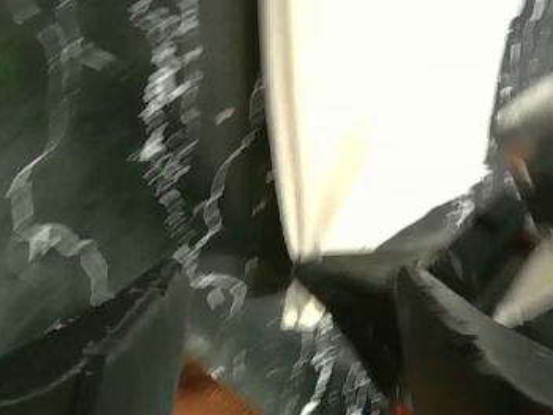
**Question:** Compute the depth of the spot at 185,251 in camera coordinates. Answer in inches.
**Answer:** Approx. 10.5 in

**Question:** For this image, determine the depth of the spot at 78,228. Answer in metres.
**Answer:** Approx. 0.222 m

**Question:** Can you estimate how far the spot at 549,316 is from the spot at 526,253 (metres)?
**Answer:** Approx. 0.027 m

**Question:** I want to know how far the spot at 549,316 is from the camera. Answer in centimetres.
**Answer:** Approx. 21.2 cm

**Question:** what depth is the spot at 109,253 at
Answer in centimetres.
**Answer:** Approx. 23.6 cm

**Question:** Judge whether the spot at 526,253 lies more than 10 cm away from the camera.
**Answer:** Yep

